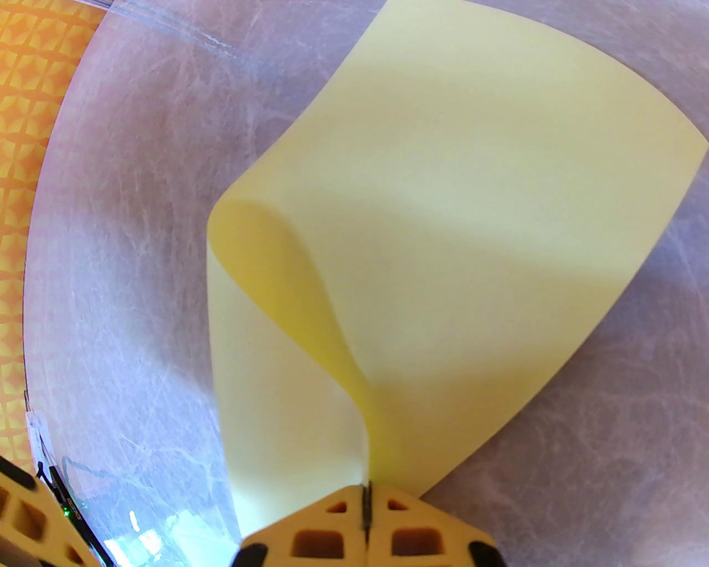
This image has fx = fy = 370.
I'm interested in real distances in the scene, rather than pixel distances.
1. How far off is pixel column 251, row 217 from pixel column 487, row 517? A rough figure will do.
around 4 in
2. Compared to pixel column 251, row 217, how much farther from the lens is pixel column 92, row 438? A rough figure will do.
around 3 in
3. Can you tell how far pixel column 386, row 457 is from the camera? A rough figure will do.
around 4 in
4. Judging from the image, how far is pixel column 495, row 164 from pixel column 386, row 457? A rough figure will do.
around 3 in
